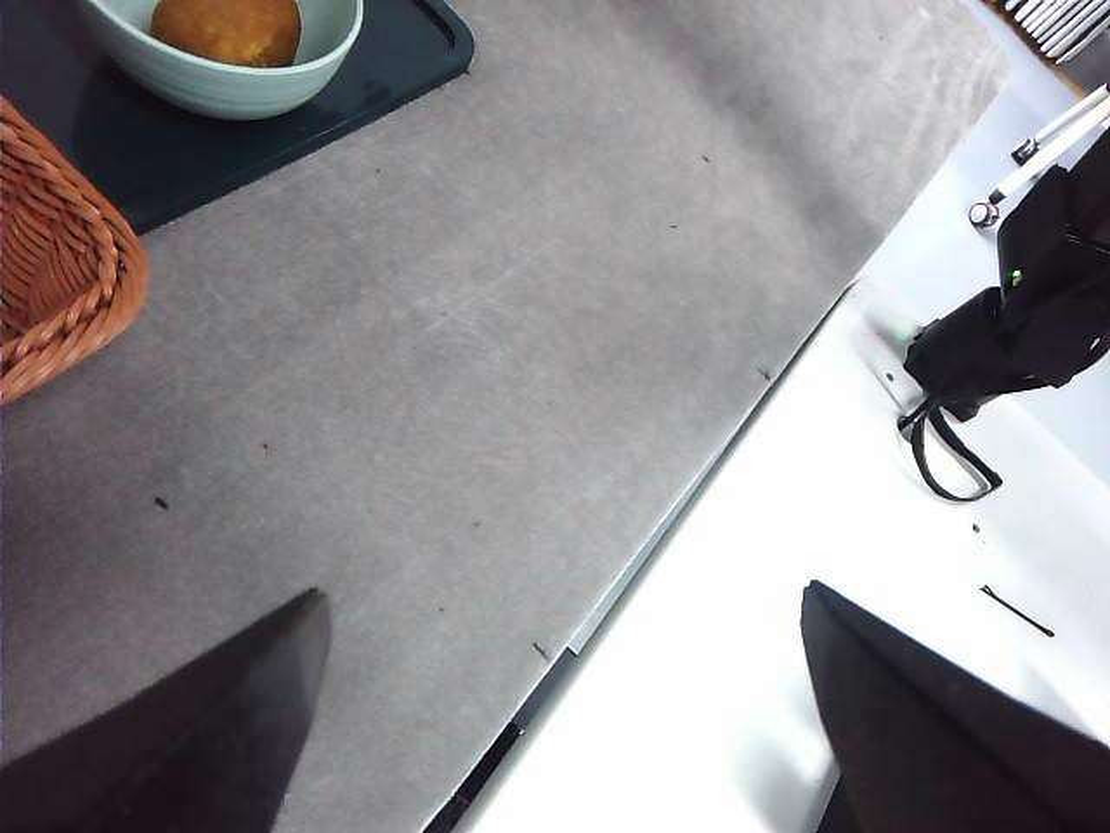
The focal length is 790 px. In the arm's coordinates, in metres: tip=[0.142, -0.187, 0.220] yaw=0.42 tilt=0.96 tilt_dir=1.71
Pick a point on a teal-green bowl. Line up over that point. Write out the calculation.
Teal-green bowl: at (210, 87)
Spot straight below the gripper: (362, 773)
Error right in the picture ≈ -0.105 m
Error up in the picture ≈ 0.250 m
Picture right, in the arm's axes = (cos(yaw), sin(yaw)) = (cos(0.42), sin(0.42)) = (0.913, 0.408)
Picture up, in the arm's axes = (-sin(yaw), cos(yaw)) = (-0.408, 0.913)
Move = error right × picture right + error up × picture up = -0.105 × (0.913, 0.408) + 0.250 × (-0.408, 0.913) = (-0.198, 0.185) m
Goal = tip + move = (0.142, -0.187) + (-0.198, 0.185) = (-0.056, -0.002) m
Length of the move = √((-0.198)² + 0.185²) = 0.271 m
Already lined up (within 0.02 m)? 0.271 ≥ 0.02, so no
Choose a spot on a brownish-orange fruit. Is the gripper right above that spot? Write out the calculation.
Brownish-orange fruit: at (248, 33)
Spot straight below the gripper: (362, 773)
Error right in the picture ≈ -0.097 m
Error up in the picture ≈ 0.282 m
Picture right, in the arm's axes = (cos(yaw), sin(yaw)) = (cos(0.42), sin(0.42)) = (0.913, 0.408)
Picture up, in the arm's axes = (-sin(yaw), cos(yaw)) = (-0.408, 0.913)
Move = error right × picture right + error up × picture up = -0.097 × (0.913, 0.408) + 0.282 × (-0.408, 0.913) = (-0.204, 0.218) m
Goal = tip + move = (0.142, -0.187) + (-0.204, 0.218) = (-0.062, 0.031) m
Length of the move = √((-0.204)² + 0.218²) = 0.299 m
Lined up (within 0.02 m)? 0.299 ≥ 0.02, so no
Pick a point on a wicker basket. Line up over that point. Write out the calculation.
Wicker basket: at (75, 268)
Spot straight below the gripper: (362, 773)
Error right in the picture ≈ -0.124 m
Error up in the picture ≈ 0.143 m
Picture right, in the arm's axes = (cos(yaw), sin(yaw)) = (cos(0.42), sin(0.42)) = (0.913, 0.408)
Picture up, in the arm's axes = (-sin(yaw), cos(yaw)) = (-0.408, 0.913)
Move = error right × picture right + error up × picture up = -0.124 × (0.913, 0.408) + 0.143 × (-0.408, 0.913) = (-0.172, 0.080) m
Goal = tip + move = (0.142, -0.187) + (-0.172, 0.080) = (-0.030, -0.107) m
Length of the move = √((-0.172)² + 0.080²) = 0.190 m
Already lined up (within 0.02 m)? 0.190 ≥ 0.02, so no
